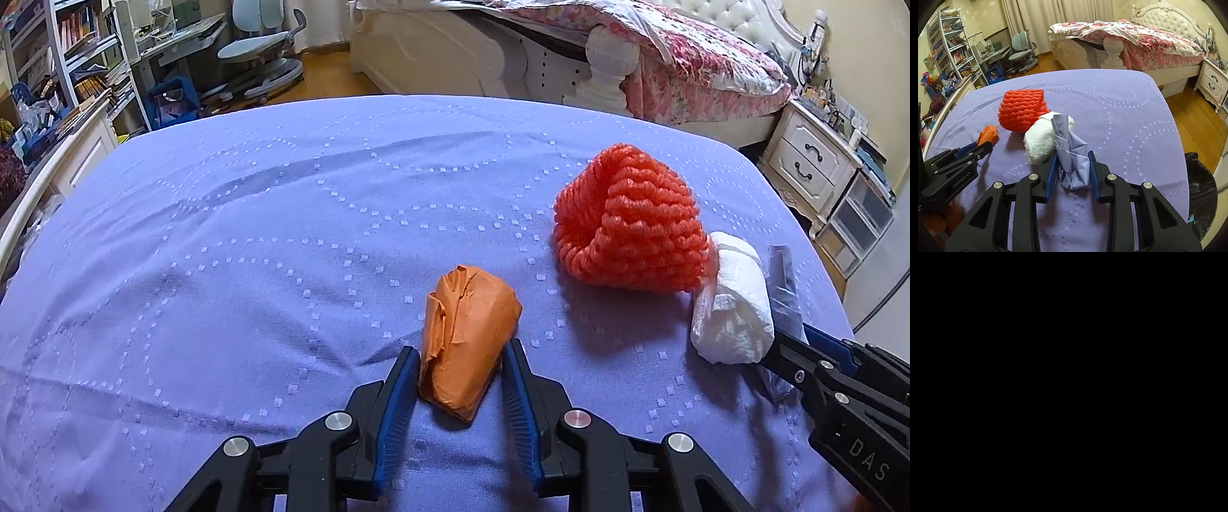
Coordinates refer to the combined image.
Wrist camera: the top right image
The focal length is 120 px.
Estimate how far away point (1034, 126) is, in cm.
12.4
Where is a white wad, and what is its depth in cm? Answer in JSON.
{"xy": [1042, 141], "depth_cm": 11.1}
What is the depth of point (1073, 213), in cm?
9.2
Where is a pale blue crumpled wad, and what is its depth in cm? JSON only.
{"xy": [1074, 166], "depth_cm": 10.0}
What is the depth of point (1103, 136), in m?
0.143
